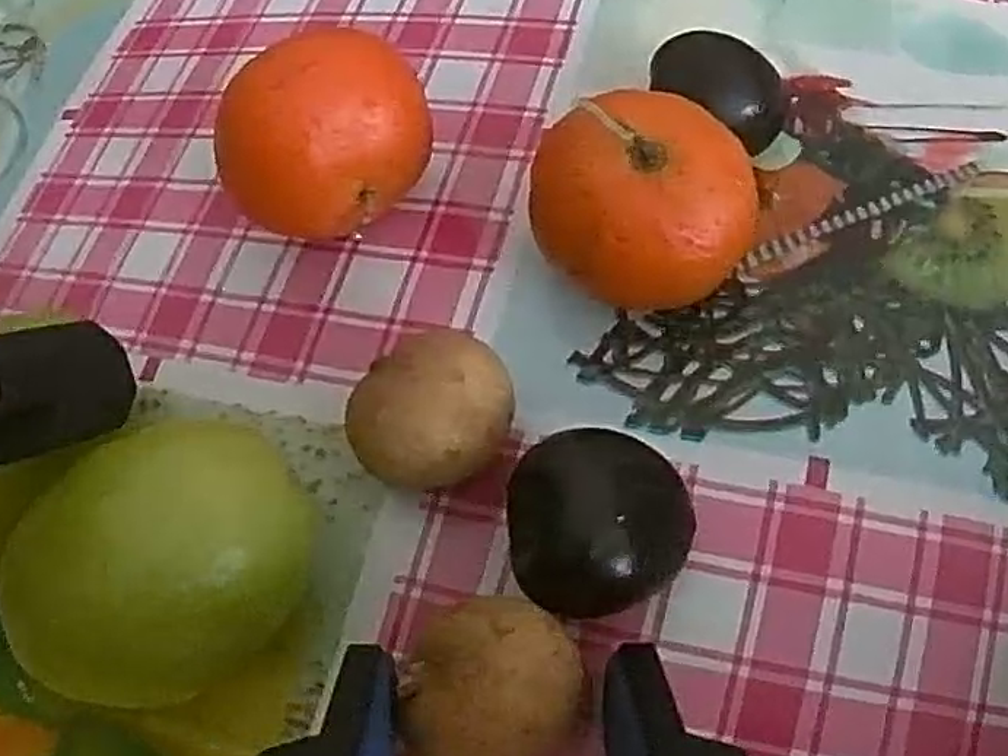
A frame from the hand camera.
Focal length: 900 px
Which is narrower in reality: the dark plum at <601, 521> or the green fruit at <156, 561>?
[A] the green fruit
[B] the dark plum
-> B
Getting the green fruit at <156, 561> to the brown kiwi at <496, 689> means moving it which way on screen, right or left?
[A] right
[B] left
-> A
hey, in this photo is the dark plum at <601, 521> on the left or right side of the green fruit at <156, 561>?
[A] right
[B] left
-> A
